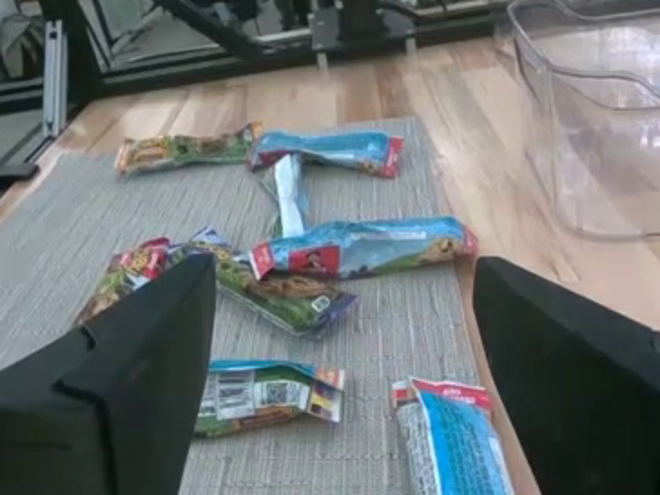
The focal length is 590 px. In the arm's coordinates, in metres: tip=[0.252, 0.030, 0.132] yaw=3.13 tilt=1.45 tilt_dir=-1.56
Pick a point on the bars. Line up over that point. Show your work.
Bars: at (343, 245)
Where the gripper would land: below the image
Gap right in the image ≈ 0.001 m
Gap up in the image ≈ 0.191 m
Image right, in the arm's axes = (cos(yaw), sin(yaw)) = (cos(3.13), sin(3.13)) = (-1.000, 0.012)
Image up, in the arm's axes = (-sin(yaw), cos(yaw)) = (-0.012, -1.000)
Move = gap right * image right + gap up * image up = 0.001 * (-1.000, 0.012) + 0.191 * (-0.012, -1.000) = (-0.003, -0.191) m
New position = tip + move = (0.252, 0.030) + (-0.003, -0.191) = (0.249, -0.161) m
Distance to move = sqrt((-0.003)^2 + (-0.191)^2) = 0.191 m
Lined up to begin with (within 0.02 m)? 0.191 >= 0.02, so no
